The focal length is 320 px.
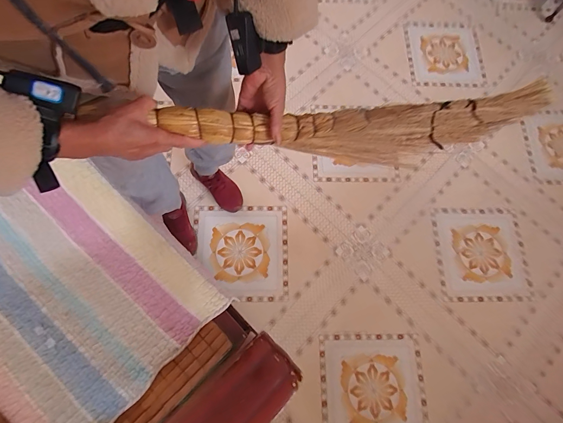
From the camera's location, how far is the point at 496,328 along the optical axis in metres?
1.045

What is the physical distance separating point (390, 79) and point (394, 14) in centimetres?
29.4

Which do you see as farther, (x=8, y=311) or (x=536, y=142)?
(x=536, y=142)

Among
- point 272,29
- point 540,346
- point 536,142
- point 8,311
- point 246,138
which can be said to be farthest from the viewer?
point 536,142

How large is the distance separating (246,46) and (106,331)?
645mm

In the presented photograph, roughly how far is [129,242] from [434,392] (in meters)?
0.976

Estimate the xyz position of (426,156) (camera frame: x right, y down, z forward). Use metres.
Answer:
(0.533, -0.202, 1.182)

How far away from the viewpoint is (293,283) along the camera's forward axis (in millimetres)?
1036

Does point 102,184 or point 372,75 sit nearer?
point 102,184

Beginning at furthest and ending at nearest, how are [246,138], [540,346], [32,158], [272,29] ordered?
[540,346], [246,138], [272,29], [32,158]

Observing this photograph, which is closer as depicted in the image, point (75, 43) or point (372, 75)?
point (75, 43)

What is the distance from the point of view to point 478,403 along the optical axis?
995 millimetres

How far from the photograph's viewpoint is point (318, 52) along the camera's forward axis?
1258 millimetres

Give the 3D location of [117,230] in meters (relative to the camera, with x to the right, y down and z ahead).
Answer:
(-0.379, 0.043, 0.725)

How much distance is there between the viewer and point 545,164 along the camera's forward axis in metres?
1.196

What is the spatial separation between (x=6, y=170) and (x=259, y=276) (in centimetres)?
76.9

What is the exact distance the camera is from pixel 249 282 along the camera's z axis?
1017 mm

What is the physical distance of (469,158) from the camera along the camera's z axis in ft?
3.875

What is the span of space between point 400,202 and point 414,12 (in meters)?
0.797

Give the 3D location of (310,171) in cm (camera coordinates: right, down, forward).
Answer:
(10.3, -14.5, 113.4)

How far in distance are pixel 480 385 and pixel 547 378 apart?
0.701 feet

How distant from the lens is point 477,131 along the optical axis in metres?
0.600

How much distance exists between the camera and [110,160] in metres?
0.629
